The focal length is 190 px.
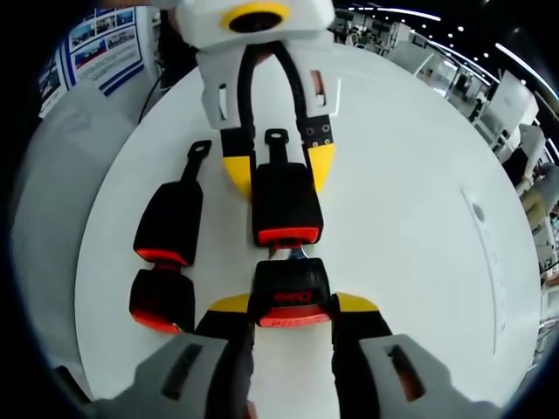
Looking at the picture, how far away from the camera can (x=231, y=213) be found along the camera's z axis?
163mm

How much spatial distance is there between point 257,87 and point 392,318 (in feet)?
1.36

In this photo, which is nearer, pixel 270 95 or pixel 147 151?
pixel 147 151

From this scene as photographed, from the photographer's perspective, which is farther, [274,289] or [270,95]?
[270,95]

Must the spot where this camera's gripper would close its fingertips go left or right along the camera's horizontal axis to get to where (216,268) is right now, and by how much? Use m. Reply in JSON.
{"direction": "left", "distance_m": 0.060}

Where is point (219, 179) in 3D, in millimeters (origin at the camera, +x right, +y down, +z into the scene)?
(-69, -35, 181)

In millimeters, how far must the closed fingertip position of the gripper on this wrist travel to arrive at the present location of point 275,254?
35

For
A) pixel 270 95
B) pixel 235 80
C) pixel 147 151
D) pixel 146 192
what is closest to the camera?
pixel 235 80

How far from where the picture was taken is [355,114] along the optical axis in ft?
0.88

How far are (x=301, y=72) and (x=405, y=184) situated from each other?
0.590ft

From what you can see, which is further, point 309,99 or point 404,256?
point 404,256

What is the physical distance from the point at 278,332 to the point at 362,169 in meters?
0.19

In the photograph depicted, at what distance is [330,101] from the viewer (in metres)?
0.11

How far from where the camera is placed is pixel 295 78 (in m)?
0.10

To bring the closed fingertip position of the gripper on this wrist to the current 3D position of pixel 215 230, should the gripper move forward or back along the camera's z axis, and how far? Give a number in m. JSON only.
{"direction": "forward", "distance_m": 0.028}

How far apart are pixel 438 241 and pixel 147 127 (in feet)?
1.56

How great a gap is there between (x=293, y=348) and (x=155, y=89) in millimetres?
2168

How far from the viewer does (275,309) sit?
0.328 ft

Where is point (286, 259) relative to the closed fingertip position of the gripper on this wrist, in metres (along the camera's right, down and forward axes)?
(-0.003, -0.029, 0.004)

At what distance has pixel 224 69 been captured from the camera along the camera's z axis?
9.1 cm

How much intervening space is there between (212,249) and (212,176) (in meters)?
0.08

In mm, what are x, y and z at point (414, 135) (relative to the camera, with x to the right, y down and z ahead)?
(241, -146, 262)

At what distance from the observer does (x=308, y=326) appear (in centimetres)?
11.8

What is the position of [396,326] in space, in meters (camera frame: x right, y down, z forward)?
(0.096, 0.097, 0.116)

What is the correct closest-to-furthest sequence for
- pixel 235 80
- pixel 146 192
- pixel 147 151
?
pixel 235 80 → pixel 146 192 → pixel 147 151

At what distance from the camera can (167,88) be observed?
1166mm

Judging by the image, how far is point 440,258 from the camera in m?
0.15
